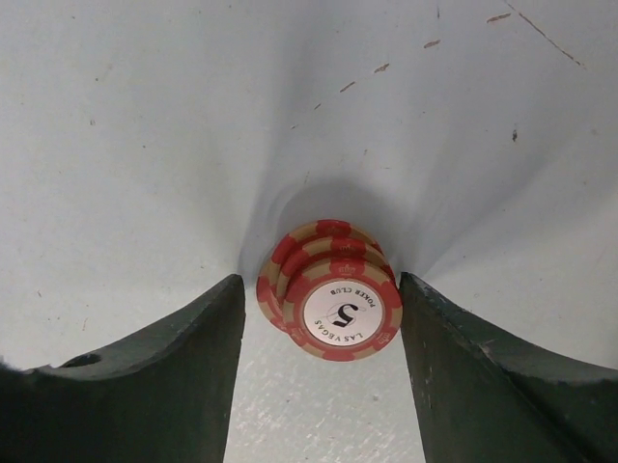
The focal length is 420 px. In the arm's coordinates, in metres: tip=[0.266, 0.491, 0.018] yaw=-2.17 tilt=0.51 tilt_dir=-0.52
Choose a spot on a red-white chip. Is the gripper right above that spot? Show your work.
Red-white chip: at (343, 309)
Going straight down, the gripper lands at: (320, 280)
Error right in the picture ≈ 0.007 m
Error up in the picture ≈ 0.002 m
Picture right, in the arm's axes = (cos(yaw), sin(yaw)) = (cos(-2.17), sin(-2.17)) = (-0.564, -0.826)
Picture up, in the arm's axes = (-sin(yaw), cos(yaw)) = (0.826, -0.564)
Move = error right · picture right + error up · picture up = 0.007 · (-0.564, -0.826) + 0.002 · (0.826, -0.564) = (-0.002, -0.007) m
Goal = tip + move = (0.266, 0.491) + (-0.002, -0.007) = (0.264, 0.484) m
Length of the move = √((-0.002)² + (-0.007)²) = 0.007 m
Lined up (within 0.02 m)? 0.007 < 0.02, so yes
